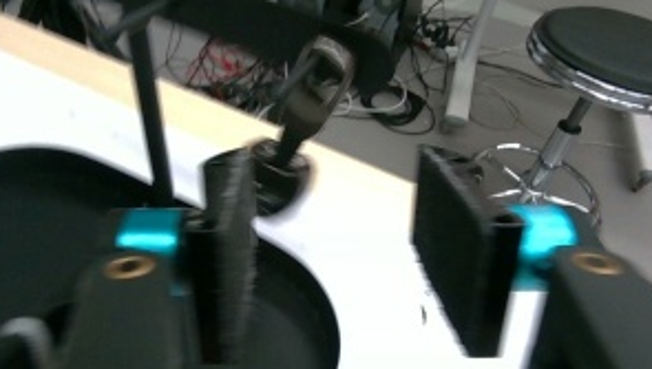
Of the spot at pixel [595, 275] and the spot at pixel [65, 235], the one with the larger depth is the spot at pixel [65, 235].
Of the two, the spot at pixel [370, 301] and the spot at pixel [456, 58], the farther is the spot at pixel [456, 58].
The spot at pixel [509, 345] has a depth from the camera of 30.7 cm.
